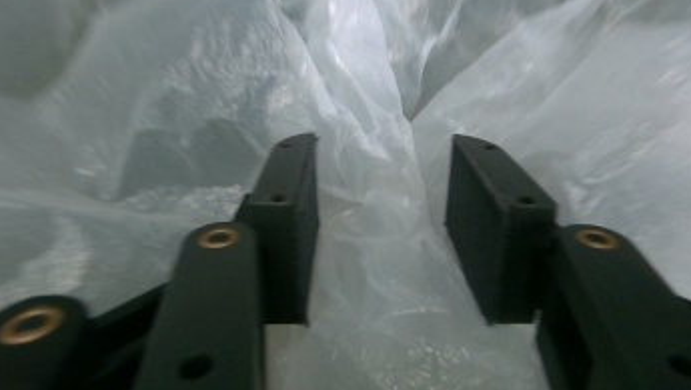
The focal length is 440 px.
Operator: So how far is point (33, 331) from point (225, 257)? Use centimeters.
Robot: About 2.7 cm
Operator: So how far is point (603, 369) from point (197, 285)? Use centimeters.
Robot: About 5.8 cm
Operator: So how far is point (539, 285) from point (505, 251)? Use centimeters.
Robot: About 1.0 cm
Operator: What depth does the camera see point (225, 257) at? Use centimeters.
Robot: About 7.1 cm
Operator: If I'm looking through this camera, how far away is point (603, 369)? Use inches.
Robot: About 2.3 in
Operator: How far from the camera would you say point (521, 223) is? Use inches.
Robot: About 3.1 in
